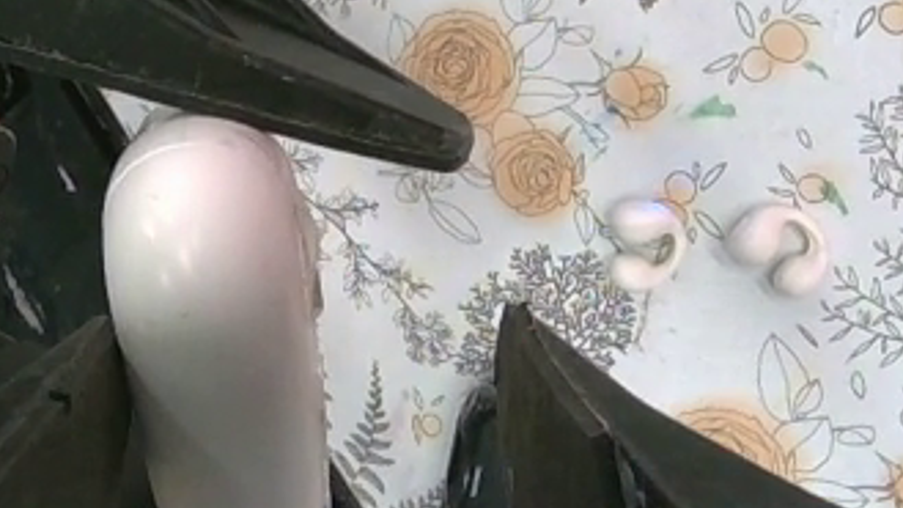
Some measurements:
- If the left and right halves of the photo were swapped, would the white earbud at (x=758, y=243) end up in the right half? Answer in JSON.
- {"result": "no"}
- If the camera rolled a full turn around its lens axis, which side of the image would the white earbud at (x=758, y=243) be on, left or right? Answer in JSON.
- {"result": "right"}
